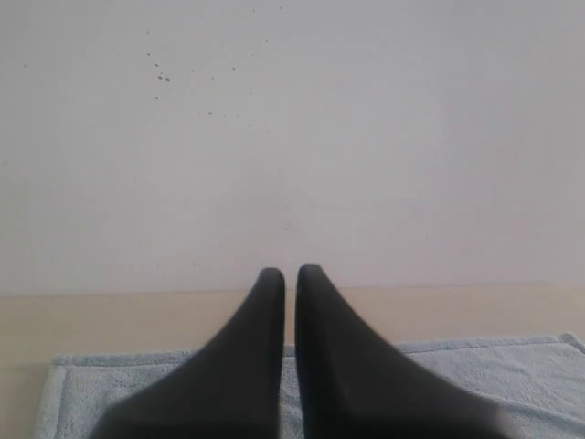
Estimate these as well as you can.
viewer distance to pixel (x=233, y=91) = 600 mm
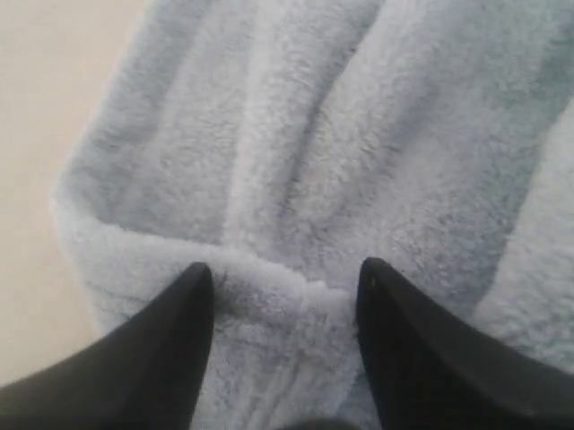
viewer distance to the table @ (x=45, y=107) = 164 mm
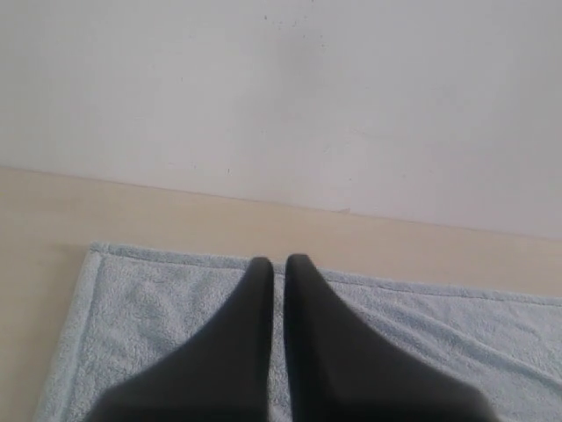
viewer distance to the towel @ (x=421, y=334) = 516 mm
